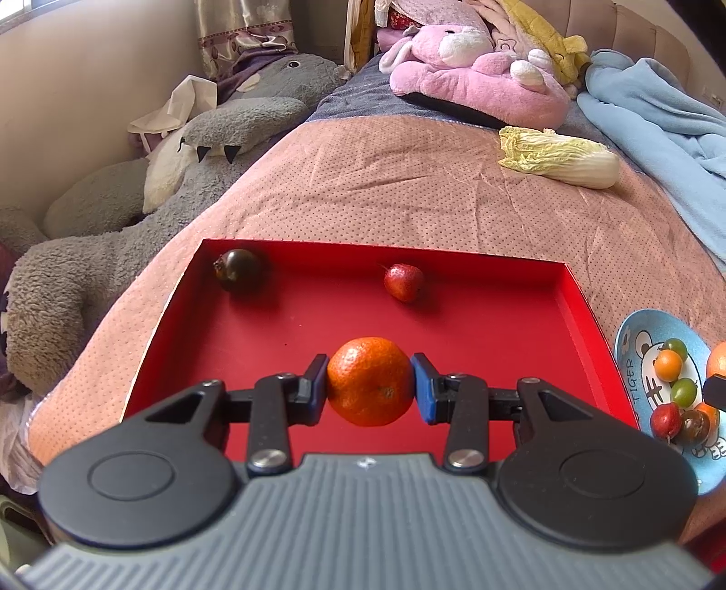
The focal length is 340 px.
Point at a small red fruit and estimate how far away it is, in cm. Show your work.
Location: (404, 282)
Edge pixels: (384, 274), (421, 290)
Span in the image = sqrt((421 - 384)^2 + (290 - 274)^2) = 40 px
True span ≈ 3.2 cm
Distance from the camera = focal length * true span / span in the image = 340 * 3.2 / 40 = 27.2 cm
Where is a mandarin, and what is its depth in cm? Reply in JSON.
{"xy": [370, 380], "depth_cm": 12.6}
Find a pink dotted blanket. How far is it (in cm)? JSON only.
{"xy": [409, 191], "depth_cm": 39.1}
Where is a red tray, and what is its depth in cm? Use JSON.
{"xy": [454, 327], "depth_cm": 26.1}
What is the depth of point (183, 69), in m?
1.044
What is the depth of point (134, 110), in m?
0.904
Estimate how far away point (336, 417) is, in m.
0.203
